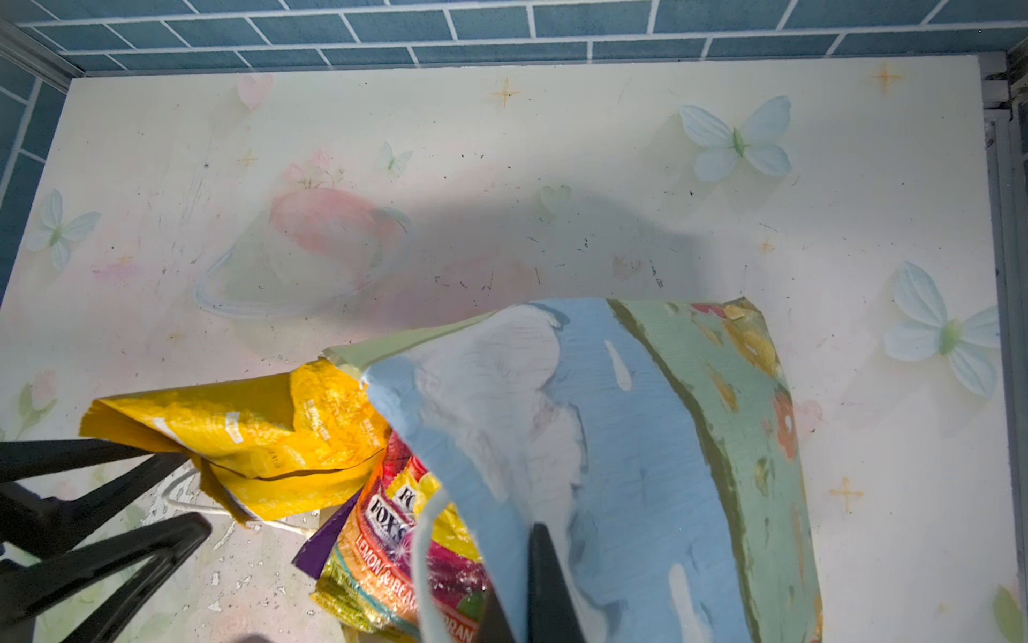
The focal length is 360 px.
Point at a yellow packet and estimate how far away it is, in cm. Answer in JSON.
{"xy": [284, 438], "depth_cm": 15.9}
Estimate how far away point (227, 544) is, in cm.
37.3
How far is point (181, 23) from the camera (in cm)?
44.2
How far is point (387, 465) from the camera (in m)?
0.156
